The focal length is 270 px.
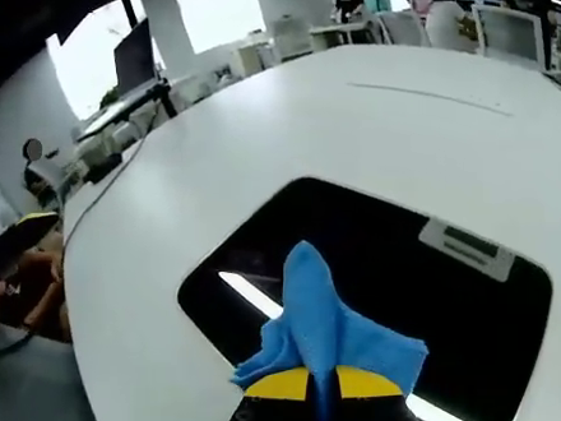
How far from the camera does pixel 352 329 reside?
11.0cm

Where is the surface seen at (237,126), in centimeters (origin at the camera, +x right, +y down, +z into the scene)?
(-7.3, -14.1, 43.6)

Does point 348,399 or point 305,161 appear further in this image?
point 305,161

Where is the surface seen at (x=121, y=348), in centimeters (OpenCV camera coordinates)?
(-13.1, 10.3, 16.7)

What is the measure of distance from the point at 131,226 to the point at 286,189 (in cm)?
20.2

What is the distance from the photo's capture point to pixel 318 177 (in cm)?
24.3

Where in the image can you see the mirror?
(395,294)

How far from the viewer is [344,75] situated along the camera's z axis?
0.55m

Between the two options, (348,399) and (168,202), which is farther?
(168,202)

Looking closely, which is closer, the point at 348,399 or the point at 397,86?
the point at 348,399

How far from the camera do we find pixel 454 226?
6.22 inches

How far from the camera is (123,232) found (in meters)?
0.30

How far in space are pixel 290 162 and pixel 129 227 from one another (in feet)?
0.69

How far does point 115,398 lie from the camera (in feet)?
0.44

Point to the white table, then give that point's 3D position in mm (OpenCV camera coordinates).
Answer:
(268,128), at (-20, -123, 391)

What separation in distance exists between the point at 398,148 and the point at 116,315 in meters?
0.32

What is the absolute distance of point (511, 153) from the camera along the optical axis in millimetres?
211

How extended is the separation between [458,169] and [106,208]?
48.4cm

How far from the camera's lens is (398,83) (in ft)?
1.43

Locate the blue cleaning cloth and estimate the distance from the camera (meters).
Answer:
[325, 332], 0.106 meters
